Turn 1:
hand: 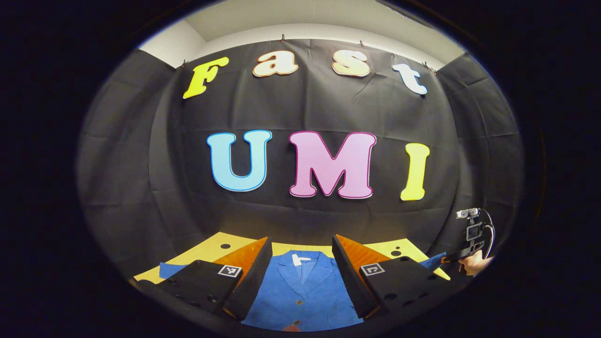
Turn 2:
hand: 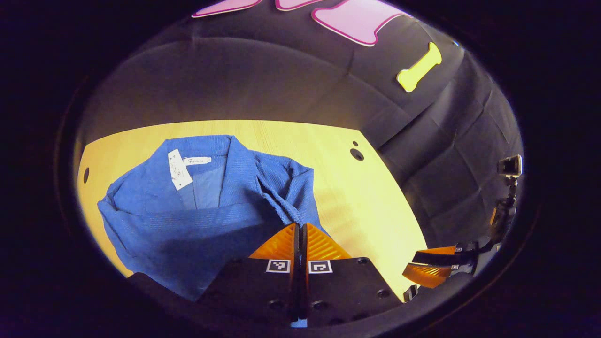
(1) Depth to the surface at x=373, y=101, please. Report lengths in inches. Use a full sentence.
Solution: The distance between the lens and the surface at x=373, y=101 is 14.5 in.
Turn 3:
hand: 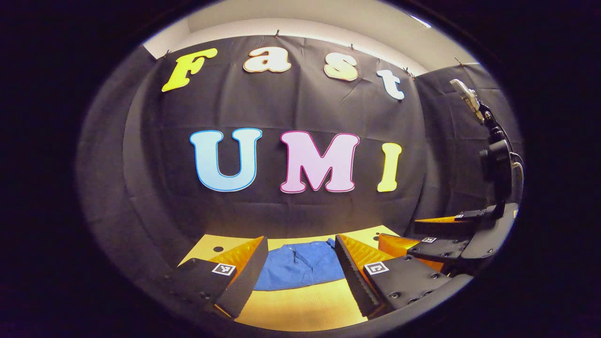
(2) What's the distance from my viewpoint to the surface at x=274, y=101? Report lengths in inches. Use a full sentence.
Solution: Judging by eye, the surface at x=274, y=101 is 19.6 in from the camera.
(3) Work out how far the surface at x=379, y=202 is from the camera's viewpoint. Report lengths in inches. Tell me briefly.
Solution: The camera depth at the surface at x=379, y=202 is 24.9 in.
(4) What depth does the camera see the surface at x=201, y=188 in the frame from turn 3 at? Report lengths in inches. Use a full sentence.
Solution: Seen from the camera, the surface at x=201, y=188 in the frame from turn 3 lies at a depth of 19.8 in.
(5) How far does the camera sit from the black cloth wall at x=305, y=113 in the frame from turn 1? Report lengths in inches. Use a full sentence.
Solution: The black cloth wall at x=305, y=113 in the frame from turn 1 is at a depth of 22.1 in.
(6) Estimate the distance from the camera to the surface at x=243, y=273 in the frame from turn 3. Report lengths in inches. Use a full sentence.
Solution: Along the camera's viewing axis, the surface at x=243, y=273 in the frame from turn 3 is 2.5 in out.
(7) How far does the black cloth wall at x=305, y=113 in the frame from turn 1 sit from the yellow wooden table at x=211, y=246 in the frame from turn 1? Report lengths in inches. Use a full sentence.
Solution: The real-world distance between the yellow wooden table at x=211, y=246 in the frame from turn 1 and the black cloth wall at x=305, y=113 in the frame from turn 1 is approximately 32.0 in.
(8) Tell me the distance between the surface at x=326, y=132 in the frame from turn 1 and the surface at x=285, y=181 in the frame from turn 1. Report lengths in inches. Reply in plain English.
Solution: Straight-line distance, the surface at x=326, y=132 in the frame from turn 1 to the surface at x=285, y=181 in the frame from turn 1: 11.3 in.
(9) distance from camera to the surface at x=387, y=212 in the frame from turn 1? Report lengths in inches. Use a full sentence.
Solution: The z-distance from the camera to the surface at x=387, y=212 in the frame from turn 1 is 22.5 in.
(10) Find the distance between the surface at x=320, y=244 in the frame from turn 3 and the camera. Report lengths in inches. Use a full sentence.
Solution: The camera depth at the surface at x=320, y=244 in the frame from turn 3 is 21.5 in.
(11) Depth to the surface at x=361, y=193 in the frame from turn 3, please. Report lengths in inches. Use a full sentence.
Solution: The distance between the lens and the surface at x=361, y=193 in the frame from turn 3 is 23.9 in.
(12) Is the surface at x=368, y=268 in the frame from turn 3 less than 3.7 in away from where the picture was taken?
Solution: Yes.
